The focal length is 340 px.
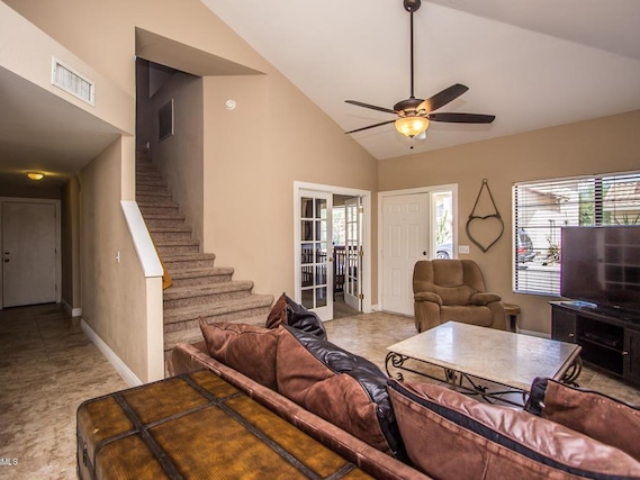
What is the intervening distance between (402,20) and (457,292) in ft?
10.3

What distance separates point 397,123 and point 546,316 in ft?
10.4

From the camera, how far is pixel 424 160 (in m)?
5.32

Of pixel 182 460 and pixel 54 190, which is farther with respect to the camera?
pixel 54 190

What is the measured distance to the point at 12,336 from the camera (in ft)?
14.7

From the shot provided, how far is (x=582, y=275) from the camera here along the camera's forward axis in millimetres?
3542

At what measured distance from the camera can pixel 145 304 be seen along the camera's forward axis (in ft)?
8.78

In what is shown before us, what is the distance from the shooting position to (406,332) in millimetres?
4639

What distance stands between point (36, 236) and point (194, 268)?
415 centimetres

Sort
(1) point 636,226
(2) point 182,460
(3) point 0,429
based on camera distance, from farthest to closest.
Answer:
1. (1) point 636,226
2. (3) point 0,429
3. (2) point 182,460

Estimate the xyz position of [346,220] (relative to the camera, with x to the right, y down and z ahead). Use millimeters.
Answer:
(480, -337, 6056)

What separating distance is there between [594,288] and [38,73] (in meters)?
4.90

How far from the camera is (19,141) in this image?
11.0 ft

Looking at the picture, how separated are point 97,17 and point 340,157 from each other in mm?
3262

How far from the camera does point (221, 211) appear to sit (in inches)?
181

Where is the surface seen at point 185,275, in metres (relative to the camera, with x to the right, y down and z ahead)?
(-1.55, 0.41, 4.00)

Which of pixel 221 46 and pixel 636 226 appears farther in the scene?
pixel 221 46

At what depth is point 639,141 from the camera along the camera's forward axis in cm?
357

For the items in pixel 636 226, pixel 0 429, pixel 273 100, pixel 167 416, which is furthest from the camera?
pixel 273 100

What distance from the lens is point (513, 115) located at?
4.08m

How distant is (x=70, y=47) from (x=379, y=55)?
292cm

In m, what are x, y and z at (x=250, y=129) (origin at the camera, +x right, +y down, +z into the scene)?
(-0.90, -1.42, 4.46)

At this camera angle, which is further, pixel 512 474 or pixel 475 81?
pixel 475 81
